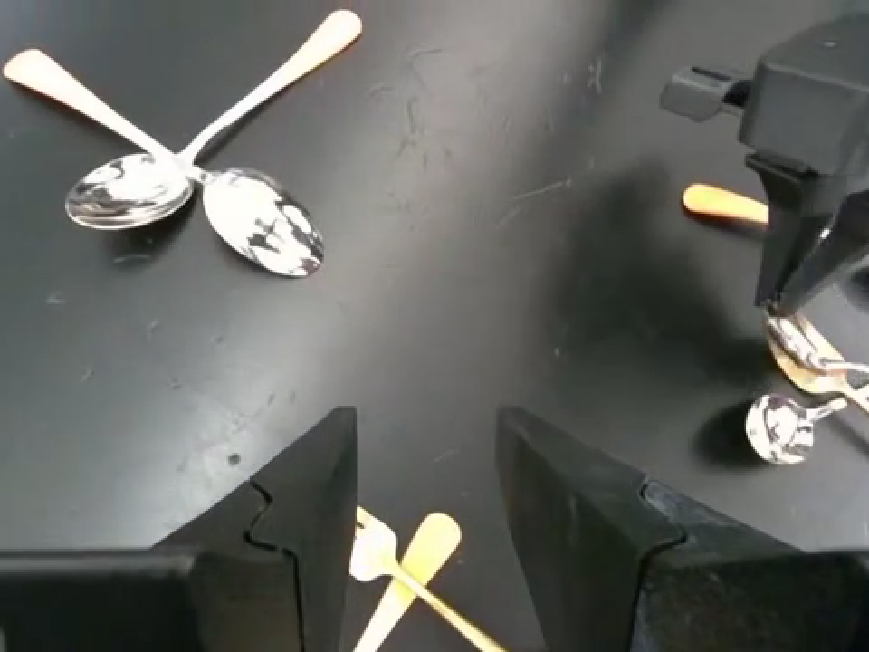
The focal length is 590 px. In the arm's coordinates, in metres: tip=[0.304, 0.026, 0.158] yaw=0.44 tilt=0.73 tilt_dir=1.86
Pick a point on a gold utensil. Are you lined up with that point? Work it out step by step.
Gold utensil: pixel (415, 551)
Spot straight below the gripper: (352, 506)
Error right in the picture: about 0.028 m
Error up in the picture: about -0.020 m
Picture right, in the arm's axes = (cos(yaw), sin(yaw)) = (cos(0.44), sin(0.44)) = (0.905, 0.426)
Picture up, in the arm's axes = (-sin(yaw), cos(yaw)) = (-0.426, 0.905)
Move = error right * picture right + error up * picture up = 0.028 * (0.905, 0.426) + (-0.020) * (-0.426, 0.905) = (0.034, -0.006) m
Target = tip + move = (0.304, 0.026) + (0.034, -0.006) = (0.338, 0.020) m
Distance to move = sqrt(0.034^2 + (-0.006)^2) = 0.035 m
Lined up (within 0.02 m)? 0.035 >= 0.02, so no
